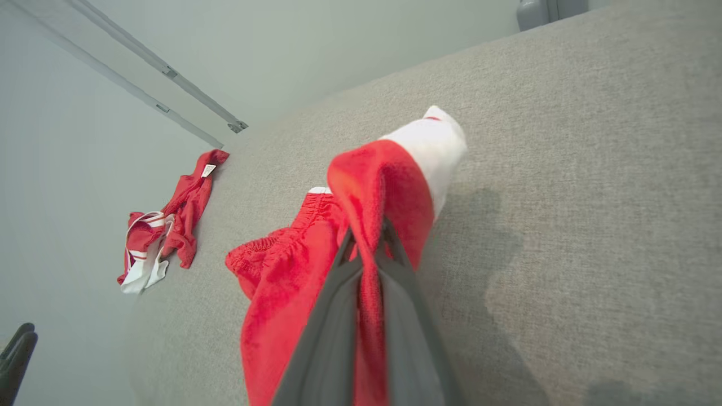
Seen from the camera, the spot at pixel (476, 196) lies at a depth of 0.17 metres.
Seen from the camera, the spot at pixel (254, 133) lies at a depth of 0.49 metres.
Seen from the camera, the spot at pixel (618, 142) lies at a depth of 0.14 metres.
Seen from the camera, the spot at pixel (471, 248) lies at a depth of 0.16 metres.
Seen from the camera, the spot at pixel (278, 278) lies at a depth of 0.18 metres.
